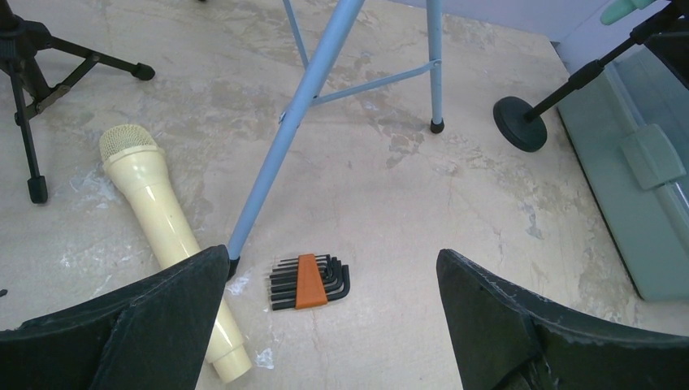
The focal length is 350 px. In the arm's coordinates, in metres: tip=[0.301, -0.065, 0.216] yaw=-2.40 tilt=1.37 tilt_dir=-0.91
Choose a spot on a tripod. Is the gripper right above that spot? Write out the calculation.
Tripod: pixel (27, 38)
Spot straight below the gripper: (254, 328)
Offset right in the image ~ -0.201 m
Offset up in the image ~ 0.172 m
Image right, in the arm's axes = (cos(yaw), sin(yaw)) = (cos(-2.40), sin(-2.40)) = (-0.737, -0.675)
Image up, in the arm's axes = (-sin(yaw), cos(yaw)) = (0.675, -0.737)
Move = offset right * image right + offset up * image up = -0.201 * (-0.737, -0.675) + 0.172 * (0.675, -0.737) = (0.264, 0.009) m
New position = tip + move = (0.301, -0.065) + (0.264, 0.009) = (0.565, -0.056) m
Distance to move = sqrt(0.264**2 + 0.009**2) = 0.264 m
Lined up (within 0.02 m)? 0.264 >= 0.02, so no
